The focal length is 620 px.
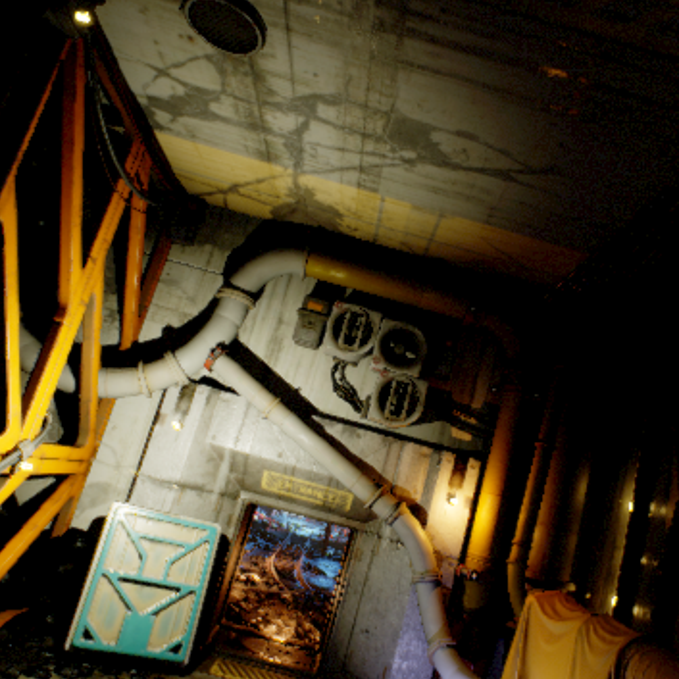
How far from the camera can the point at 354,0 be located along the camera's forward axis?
548 centimetres

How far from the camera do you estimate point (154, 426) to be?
978 centimetres

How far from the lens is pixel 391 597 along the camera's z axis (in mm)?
9398

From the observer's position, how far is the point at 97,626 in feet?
27.6

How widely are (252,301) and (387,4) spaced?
217 inches

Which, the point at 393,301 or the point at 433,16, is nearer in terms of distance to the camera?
the point at 433,16

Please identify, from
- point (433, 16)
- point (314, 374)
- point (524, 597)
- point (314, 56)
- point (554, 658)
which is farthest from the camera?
point (314, 374)

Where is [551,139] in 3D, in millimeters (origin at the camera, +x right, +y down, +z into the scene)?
(2265, -2116, 6460)

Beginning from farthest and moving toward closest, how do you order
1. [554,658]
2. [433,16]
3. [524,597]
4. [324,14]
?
[524,597], [554,658], [324,14], [433,16]

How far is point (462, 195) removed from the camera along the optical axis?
26.7 feet

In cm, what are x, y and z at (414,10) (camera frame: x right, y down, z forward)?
(67, -283, 537)

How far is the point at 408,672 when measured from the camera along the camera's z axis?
8.99 meters

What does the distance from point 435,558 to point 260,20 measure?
7.59m

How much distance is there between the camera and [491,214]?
8391 millimetres

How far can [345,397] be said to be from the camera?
10331 mm

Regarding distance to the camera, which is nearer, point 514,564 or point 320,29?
point 320,29

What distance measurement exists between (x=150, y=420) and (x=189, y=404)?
2.62ft

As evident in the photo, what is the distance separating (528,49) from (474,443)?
21.2 feet

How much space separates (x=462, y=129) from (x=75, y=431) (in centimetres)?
756

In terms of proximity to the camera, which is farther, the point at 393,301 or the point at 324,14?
the point at 393,301

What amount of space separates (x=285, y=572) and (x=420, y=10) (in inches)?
635

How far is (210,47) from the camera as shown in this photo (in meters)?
6.74

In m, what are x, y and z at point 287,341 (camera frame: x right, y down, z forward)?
(-0.84, 0.04, 10.54)
